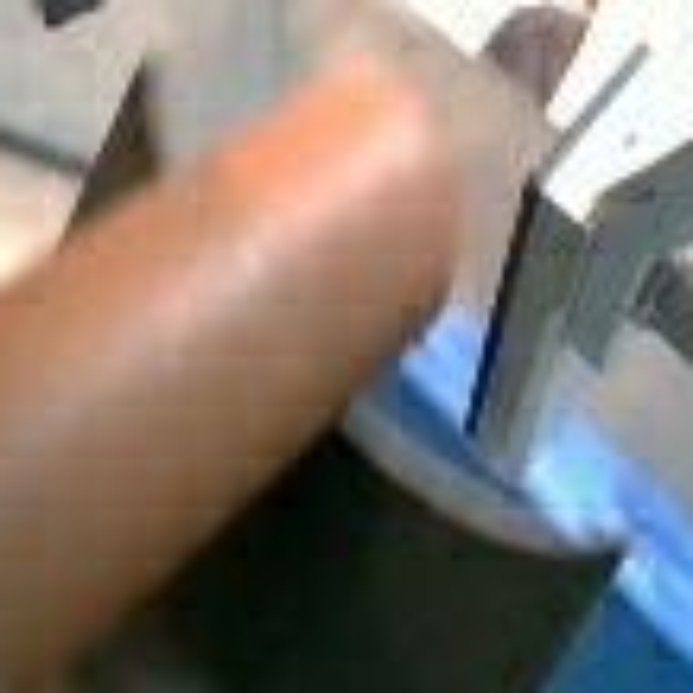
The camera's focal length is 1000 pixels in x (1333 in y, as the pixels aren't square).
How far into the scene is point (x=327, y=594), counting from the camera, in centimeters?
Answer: Roughly 18.5 cm.
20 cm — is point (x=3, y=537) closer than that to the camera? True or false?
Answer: True
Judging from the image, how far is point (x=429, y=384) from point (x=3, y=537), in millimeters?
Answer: Estimated: 209 mm.
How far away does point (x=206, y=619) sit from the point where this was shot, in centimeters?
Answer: Maybe 19.4 cm.
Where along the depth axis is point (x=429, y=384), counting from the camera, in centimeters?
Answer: The camera is 31.2 cm from point (x=429, y=384).
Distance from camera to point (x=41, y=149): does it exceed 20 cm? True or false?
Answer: True
